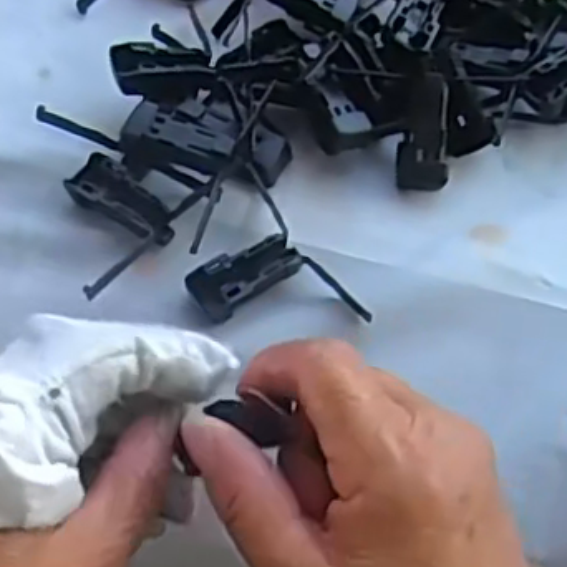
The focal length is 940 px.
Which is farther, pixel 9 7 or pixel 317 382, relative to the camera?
pixel 9 7

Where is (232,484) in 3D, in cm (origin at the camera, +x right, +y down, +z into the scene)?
(-1.4, 5.5, 25.8)

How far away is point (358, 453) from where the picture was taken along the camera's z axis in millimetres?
245

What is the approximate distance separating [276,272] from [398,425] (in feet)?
0.429

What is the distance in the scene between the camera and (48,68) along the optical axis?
0.425m

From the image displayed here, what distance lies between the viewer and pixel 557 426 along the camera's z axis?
0.346 meters

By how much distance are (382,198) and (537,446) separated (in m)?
0.124

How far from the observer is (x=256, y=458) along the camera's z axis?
26.1 centimetres

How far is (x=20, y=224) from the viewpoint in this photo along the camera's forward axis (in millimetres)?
379

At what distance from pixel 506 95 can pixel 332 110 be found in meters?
0.084

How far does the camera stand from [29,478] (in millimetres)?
234

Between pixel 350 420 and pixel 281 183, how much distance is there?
174mm

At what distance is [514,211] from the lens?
0.401 meters

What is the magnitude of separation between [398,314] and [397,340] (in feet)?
0.038

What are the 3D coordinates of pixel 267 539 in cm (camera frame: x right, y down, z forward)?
(-0.4, 6.8, 25.2)

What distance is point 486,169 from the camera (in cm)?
41.2

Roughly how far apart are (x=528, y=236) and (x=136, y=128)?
6.65 inches

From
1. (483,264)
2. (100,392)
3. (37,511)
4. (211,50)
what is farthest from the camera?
(211,50)

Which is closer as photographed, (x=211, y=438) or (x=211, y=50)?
(x=211, y=438)

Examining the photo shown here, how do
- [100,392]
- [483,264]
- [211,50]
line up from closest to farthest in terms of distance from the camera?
[100,392], [483,264], [211,50]

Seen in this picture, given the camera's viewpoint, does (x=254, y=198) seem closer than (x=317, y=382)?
No

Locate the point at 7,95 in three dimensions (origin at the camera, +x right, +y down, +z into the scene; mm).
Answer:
(-122, -83, 411)

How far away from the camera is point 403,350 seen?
360 millimetres
